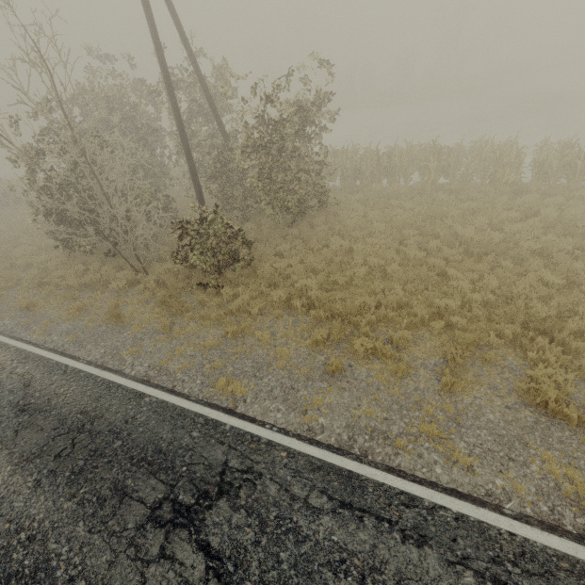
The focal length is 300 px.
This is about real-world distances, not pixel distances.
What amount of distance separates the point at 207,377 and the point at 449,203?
1202 cm

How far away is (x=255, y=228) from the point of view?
13.5 m

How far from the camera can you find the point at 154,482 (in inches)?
207

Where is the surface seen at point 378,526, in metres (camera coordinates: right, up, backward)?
(1.23, -3.36, -4.36)

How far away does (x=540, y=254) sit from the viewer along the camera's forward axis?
935 cm

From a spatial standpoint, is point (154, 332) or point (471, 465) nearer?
point (471, 465)

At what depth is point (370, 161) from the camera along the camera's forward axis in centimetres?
1507

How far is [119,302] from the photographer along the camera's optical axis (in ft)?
34.5

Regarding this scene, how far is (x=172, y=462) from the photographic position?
5.53m

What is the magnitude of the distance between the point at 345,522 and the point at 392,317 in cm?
480

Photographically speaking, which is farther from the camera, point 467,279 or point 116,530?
point 467,279

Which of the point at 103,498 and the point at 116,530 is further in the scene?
the point at 103,498

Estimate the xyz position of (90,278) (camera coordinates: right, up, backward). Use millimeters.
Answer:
(-7950, 555, -11816)

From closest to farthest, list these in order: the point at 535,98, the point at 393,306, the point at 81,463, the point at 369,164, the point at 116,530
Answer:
the point at 116,530
the point at 81,463
the point at 393,306
the point at 369,164
the point at 535,98

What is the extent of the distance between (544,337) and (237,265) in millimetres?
8816

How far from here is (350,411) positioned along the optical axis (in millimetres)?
6048

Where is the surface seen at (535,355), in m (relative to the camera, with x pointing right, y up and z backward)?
(4.96, -1.29, -6.19)

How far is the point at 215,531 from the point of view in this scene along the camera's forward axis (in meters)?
4.56

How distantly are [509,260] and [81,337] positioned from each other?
43.0ft

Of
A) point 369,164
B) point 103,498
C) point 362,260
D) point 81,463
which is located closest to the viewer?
point 103,498

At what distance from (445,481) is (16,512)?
7222mm

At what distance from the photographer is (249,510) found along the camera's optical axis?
15.5 feet
